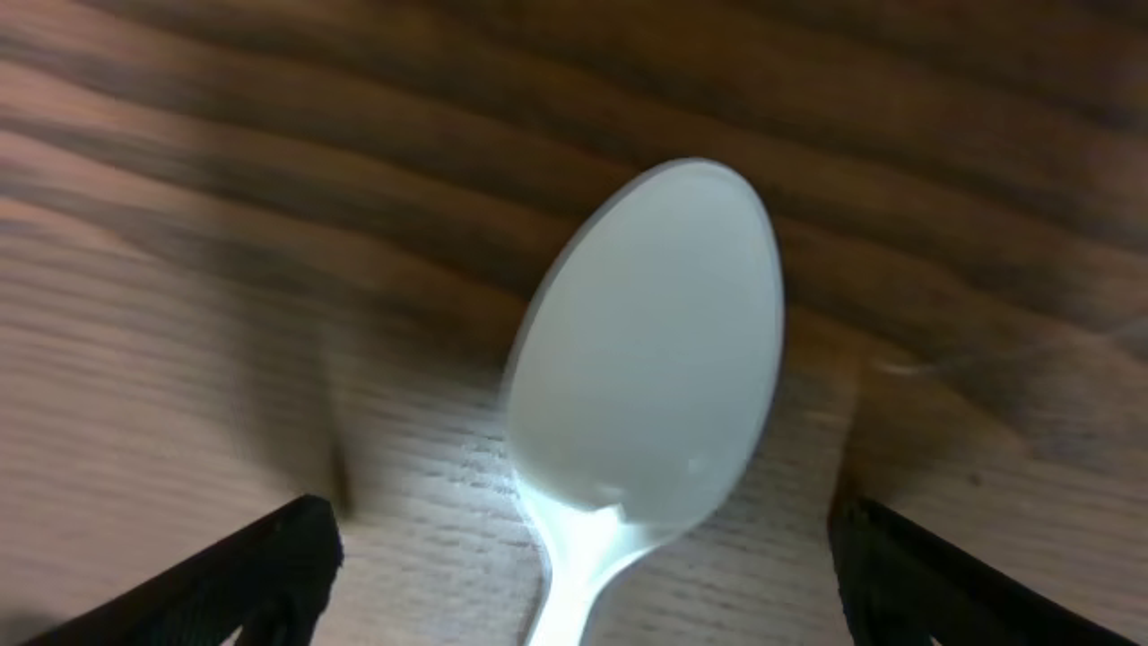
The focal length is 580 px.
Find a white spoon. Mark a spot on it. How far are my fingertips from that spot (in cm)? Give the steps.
Where the fingertips would meet: pixel (573, 530), depth ≈ 9.5 cm
White spoon: pixel (648, 349), depth ≈ 8.9 cm
Forward = object depth − fingertip depth = 8.9 − 9.5 = -0.6 cm
Right of the fingertips ≈ 1.1 cm
Down from the fingertips ≈ -3.0 cm
Total distance = √(forward² + right² + down²) = √((-0.6)² + 1.1² + (-3.0)²) = 3.3 cm
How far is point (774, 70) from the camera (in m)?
0.07
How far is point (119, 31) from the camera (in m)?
0.08
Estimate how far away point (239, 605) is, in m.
0.07
